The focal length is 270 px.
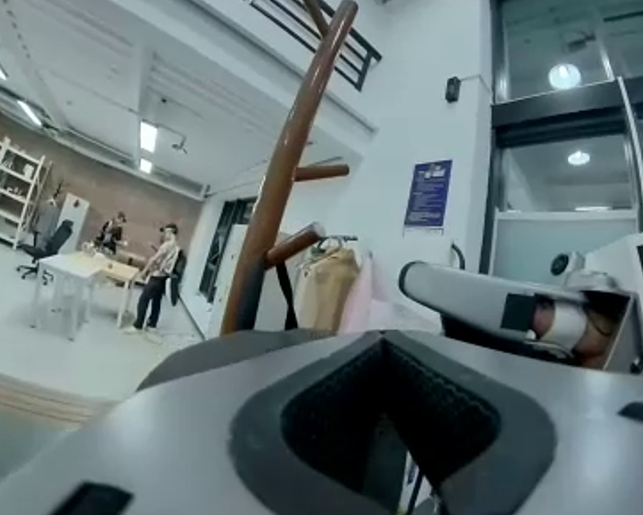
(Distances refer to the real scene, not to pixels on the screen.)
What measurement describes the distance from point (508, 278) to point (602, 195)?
0.81 meters

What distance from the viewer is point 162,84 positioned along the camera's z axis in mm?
2379

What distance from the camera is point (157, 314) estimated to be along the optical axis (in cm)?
413.1

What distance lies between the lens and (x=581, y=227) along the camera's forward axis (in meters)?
1.13

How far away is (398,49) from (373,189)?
67.53 inches

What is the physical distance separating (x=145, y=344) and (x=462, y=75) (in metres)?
4.80

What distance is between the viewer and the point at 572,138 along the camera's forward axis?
1.19 meters

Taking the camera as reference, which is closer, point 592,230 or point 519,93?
point 592,230

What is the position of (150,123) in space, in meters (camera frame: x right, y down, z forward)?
(-2.009, -1.399, 2.669)

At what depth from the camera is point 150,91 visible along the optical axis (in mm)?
2561

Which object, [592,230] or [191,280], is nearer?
[592,230]

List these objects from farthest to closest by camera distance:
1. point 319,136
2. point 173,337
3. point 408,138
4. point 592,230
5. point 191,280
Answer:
1. point 191,280
2. point 173,337
3. point 319,136
4. point 408,138
5. point 592,230

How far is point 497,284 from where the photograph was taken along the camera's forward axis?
137 mm

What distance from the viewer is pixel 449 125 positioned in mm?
1580

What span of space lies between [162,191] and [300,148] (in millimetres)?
7064

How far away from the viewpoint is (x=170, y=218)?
6286 millimetres

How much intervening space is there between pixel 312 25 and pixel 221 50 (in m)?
1.12

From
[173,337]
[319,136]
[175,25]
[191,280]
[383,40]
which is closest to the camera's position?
[175,25]

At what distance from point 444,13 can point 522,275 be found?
260.8 centimetres

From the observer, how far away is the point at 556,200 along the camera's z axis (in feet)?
4.21

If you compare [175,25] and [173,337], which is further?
[173,337]

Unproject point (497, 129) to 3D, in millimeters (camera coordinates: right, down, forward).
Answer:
(1278, -918, 1539)

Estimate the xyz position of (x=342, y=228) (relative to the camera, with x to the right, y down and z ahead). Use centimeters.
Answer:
(17.8, -24.0, 229.1)
